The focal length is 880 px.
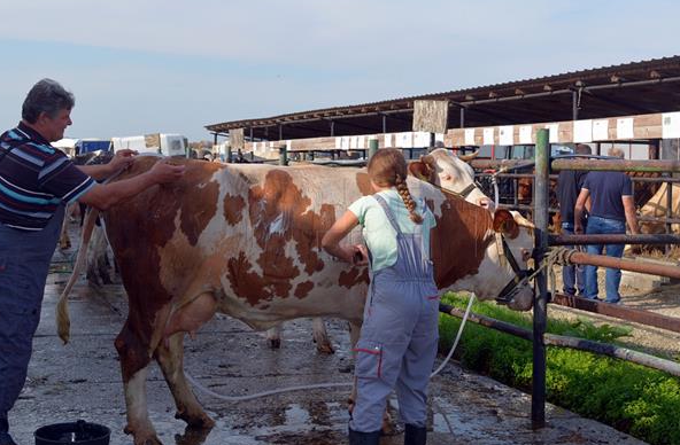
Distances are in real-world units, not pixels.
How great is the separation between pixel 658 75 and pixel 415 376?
10277mm

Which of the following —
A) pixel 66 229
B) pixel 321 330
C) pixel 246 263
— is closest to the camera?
pixel 246 263

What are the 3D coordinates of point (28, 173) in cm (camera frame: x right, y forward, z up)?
(-166, 472, 26)

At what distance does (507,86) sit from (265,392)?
38.6 ft

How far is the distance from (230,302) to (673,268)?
270cm

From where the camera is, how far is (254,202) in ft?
17.8

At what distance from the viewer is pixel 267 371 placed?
706cm

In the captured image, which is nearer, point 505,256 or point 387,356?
point 387,356

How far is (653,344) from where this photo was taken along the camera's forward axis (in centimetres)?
873

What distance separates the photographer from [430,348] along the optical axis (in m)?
4.71

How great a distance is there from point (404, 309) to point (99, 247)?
7.99m

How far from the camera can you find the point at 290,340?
848cm

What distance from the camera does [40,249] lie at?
4895 mm

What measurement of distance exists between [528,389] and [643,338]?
294 centimetres

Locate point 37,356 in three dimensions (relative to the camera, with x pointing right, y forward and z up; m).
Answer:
(-2.48, 7.27, -1.10)

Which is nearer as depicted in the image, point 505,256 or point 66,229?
point 505,256

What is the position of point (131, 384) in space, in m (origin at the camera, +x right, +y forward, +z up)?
(-1.22, 5.17, -0.95)

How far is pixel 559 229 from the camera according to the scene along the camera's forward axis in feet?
44.1

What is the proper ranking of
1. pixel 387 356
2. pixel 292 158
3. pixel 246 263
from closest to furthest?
pixel 387 356 → pixel 246 263 → pixel 292 158

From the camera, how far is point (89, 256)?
38.6ft

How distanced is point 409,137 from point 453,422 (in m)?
9.19

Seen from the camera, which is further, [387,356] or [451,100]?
[451,100]

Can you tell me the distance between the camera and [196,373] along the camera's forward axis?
6.85 m
